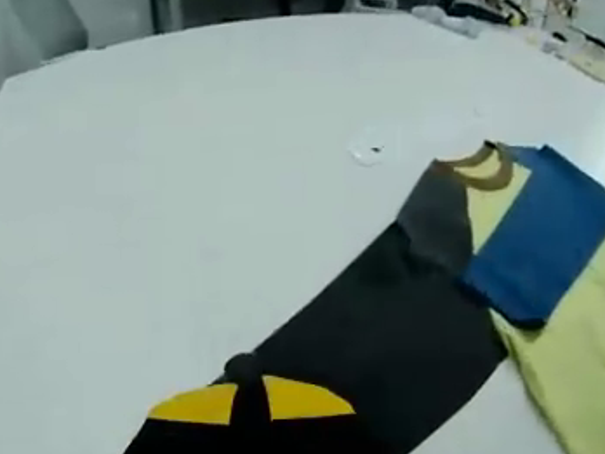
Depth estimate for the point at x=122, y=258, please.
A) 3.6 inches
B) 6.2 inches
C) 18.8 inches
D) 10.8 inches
D
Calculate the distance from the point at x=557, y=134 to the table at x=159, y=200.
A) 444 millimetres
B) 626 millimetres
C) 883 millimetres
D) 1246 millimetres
B
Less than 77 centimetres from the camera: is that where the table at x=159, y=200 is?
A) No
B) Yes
B
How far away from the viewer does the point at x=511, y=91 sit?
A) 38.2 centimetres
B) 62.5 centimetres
B
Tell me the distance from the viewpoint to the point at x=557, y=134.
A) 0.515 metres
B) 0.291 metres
A
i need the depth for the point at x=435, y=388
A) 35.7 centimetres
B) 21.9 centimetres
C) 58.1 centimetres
B
